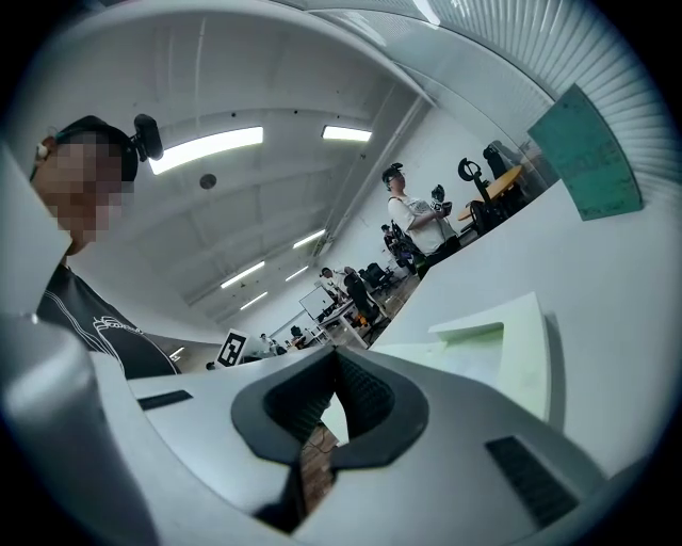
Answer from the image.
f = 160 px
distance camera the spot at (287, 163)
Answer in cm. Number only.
313.6

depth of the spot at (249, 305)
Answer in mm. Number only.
5843

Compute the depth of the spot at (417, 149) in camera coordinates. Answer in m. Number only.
3.257

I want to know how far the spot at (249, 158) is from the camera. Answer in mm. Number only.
2426

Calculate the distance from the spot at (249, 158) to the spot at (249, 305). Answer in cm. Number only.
523.6

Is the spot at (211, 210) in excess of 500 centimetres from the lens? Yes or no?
No

